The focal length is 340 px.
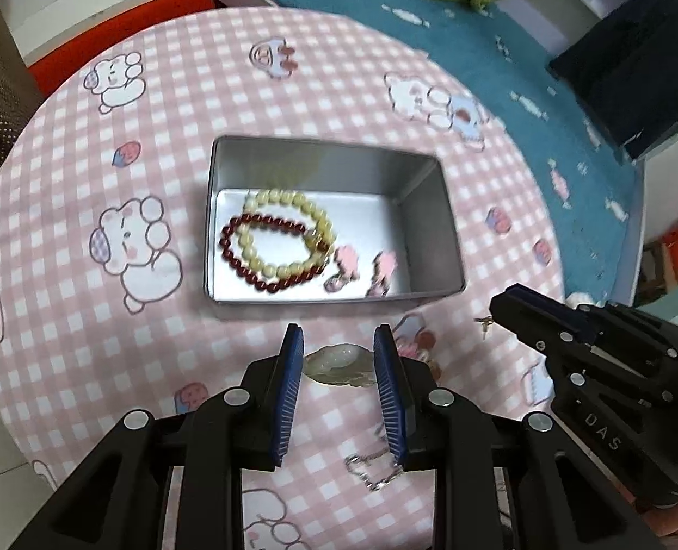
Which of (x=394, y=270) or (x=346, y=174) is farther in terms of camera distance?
(x=394, y=270)

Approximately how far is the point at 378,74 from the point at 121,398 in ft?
1.210

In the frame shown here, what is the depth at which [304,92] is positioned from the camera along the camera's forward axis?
0.271 m

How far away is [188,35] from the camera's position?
0.251 meters

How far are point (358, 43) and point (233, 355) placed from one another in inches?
13.45

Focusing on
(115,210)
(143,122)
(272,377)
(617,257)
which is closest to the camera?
(272,377)

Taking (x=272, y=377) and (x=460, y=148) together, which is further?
(x=460, y=148)

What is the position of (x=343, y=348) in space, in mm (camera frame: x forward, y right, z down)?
(131, 2, 29)

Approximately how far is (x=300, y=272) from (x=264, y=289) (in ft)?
0.087

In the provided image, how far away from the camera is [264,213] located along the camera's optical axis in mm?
229

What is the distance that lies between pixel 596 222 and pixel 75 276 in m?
1.171

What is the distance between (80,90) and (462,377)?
1.390 ft

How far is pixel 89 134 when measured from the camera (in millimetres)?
202

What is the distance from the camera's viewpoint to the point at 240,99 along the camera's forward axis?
0.250m

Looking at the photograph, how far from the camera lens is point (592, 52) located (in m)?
0.817

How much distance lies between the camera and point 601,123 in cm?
99.5

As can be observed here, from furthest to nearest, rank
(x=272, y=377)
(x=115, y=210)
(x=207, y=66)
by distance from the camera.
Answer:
1. (x=207, y=66)
2. (x=115, y=210)
3. (x=272, y=377)

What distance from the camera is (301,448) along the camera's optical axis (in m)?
0.199

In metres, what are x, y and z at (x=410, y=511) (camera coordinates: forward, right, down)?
(0.205, 0.054, 0.182)

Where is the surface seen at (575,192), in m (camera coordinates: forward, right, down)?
(0.807, 0.722, -0.236)

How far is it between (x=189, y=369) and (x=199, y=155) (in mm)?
156

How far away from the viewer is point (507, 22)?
3.573 feet
